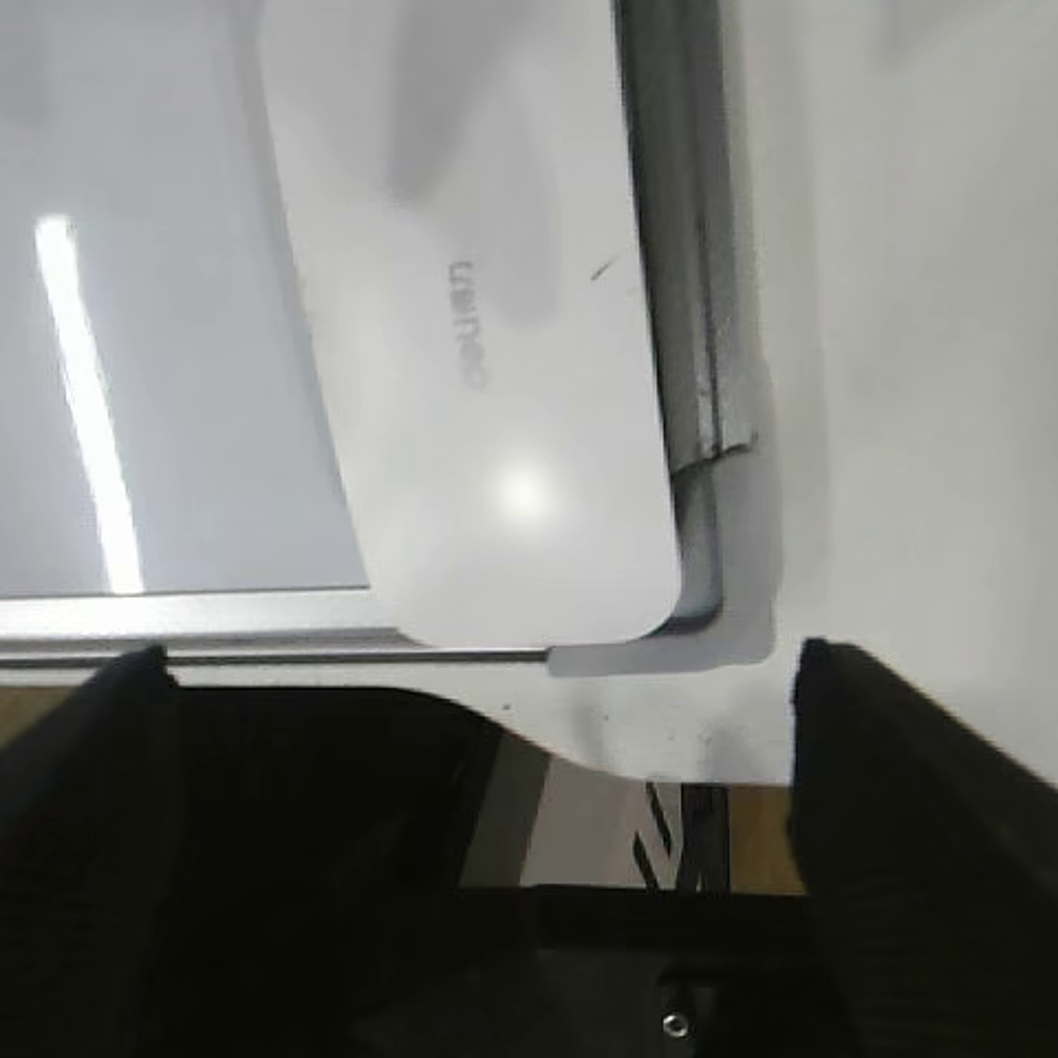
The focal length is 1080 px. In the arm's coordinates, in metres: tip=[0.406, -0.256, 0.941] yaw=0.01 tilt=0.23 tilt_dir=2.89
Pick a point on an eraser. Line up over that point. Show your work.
Eraser: pixel (486, 329)
Spot straight below the gripper: (574, 459)
Offset right in the image ≈ -0.018 m
Offset up in the image ≈ 0.024 m
Image right, in the arm's axes = (cos(yaw), sin(yaw)) = (cos(0.01), sin(0.01)) = (1.000, 0.010)
Image up, in the arm's axes = (-sin(yaw), cos(yaw)) = (-0.010, 1.000)
Move = offset right * image right + offset up * image up = -0.018 * (1.000, 0.010) + 0.024 * (-0.010, 1.000) = (-0.018, 0.024) m
Goal = tip + move = (0.406, -0.256) + (-0.018, 0.024) = (0.388, -0.232) m
Distance to move = sqrt((-0.018)^2 + 0.024^2) = 0.030 m
Lined up before moving (within 0.02 m)? 0.030 >= 0.02, so no
